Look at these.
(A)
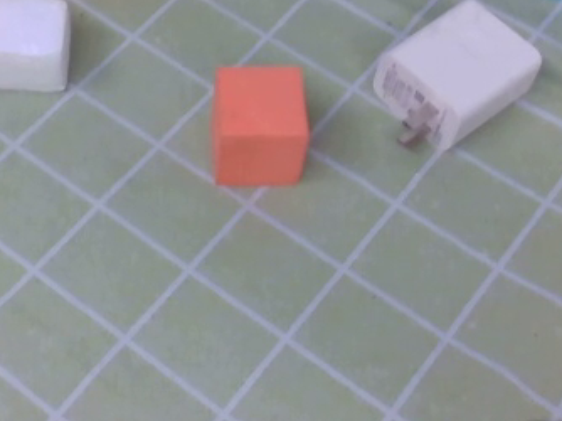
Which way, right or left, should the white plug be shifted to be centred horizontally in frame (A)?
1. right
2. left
2.
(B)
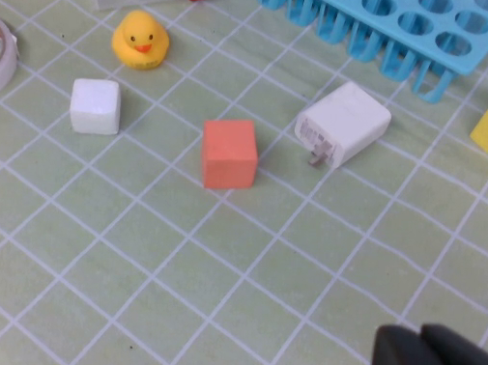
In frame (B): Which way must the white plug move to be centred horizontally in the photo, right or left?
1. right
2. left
2.
